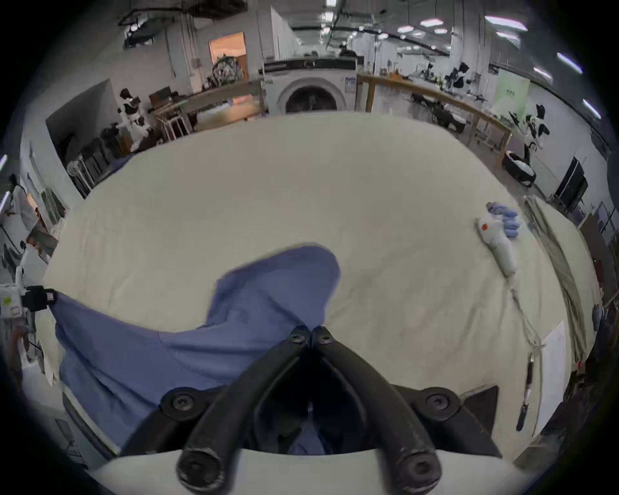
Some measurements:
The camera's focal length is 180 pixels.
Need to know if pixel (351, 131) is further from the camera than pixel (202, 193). yep
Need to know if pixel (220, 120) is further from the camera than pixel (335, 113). yep
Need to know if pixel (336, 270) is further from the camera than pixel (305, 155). nope
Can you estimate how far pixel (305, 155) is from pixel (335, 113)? 437 mm
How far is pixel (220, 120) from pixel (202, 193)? 1383 mm
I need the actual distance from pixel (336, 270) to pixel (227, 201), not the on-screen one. 244 mm
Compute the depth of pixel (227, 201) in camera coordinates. 324 mm
